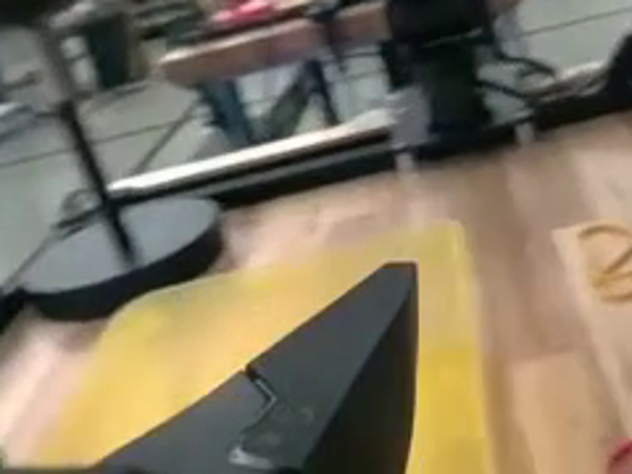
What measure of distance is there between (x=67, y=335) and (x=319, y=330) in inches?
23.24

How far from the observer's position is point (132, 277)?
0.65 meters

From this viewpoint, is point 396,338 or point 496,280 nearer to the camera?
point 396,338

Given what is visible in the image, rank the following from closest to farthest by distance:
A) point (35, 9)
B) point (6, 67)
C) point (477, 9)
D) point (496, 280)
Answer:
point (496, 280)
point (35, 9)
point (477, 9)
point (6, 67)

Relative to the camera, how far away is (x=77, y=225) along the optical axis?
79.8 centimetres

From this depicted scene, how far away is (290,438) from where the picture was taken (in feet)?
0.22

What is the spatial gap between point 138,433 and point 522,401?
189 millimetres

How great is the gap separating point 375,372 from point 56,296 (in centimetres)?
61.4

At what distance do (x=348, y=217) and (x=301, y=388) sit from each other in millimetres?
616

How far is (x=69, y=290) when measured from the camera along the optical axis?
657mm

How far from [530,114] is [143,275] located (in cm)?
34.1

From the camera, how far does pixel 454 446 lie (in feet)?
1.28

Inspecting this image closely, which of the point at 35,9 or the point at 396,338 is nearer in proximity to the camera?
the point at 396,338

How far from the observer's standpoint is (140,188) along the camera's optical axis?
0.87 meters

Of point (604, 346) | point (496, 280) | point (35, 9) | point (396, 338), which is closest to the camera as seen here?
point (396, 338)

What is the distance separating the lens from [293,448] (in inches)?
2.54

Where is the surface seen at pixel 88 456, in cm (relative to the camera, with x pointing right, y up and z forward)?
(-9.8, -9.8, 42.1)

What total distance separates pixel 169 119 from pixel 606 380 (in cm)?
410.6

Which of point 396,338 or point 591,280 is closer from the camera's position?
point 396,338

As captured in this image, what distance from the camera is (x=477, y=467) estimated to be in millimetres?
372

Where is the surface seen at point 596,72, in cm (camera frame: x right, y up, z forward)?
(25.0, 14.6, 72.6)

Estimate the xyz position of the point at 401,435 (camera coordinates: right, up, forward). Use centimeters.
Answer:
(1.0, -2.1, 9.5)

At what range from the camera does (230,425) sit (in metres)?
0.07
